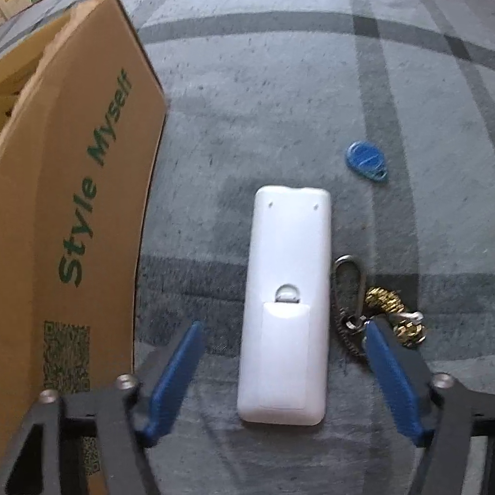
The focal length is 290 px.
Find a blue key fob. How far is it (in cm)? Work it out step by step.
Location: (366, 161)
Opposite edges: (346, 150), (388, 171)
Size in the image = sqrt((388 - 346)**2 + (171 - 150)**2) = 47 px
True size ~ 3.1 cm
Depth = focal length * true size / size in the image = 290 * 3.1 / 47 = 19.1 cm
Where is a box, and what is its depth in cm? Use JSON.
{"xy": [68, 221], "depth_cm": 10.2}
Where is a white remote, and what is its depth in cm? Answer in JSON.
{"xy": [287, 311], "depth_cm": 14.5}
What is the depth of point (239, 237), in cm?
17.3
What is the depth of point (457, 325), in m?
0.15
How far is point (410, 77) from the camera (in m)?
0.22
